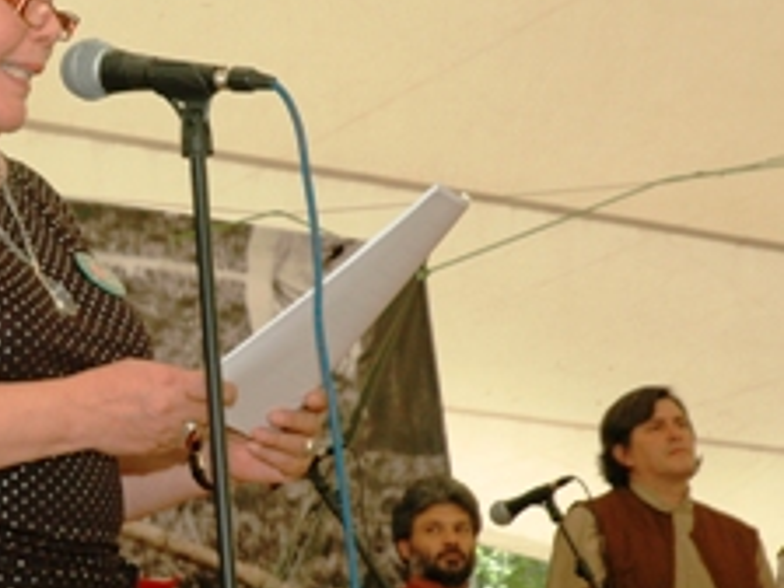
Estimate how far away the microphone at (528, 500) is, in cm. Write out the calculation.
Opposite edges: (489, 512), (577, 479)
Physical size parallel to the image plane ≈ 19.8 cm
Apparent size = √((577 - 489)² + (512 - 479)²) = 94 px
Focal length ≈ 3570 px
Depth = focal length × physical size / apparent size = 3570 × 19.8 / 94 = 752.0 cm
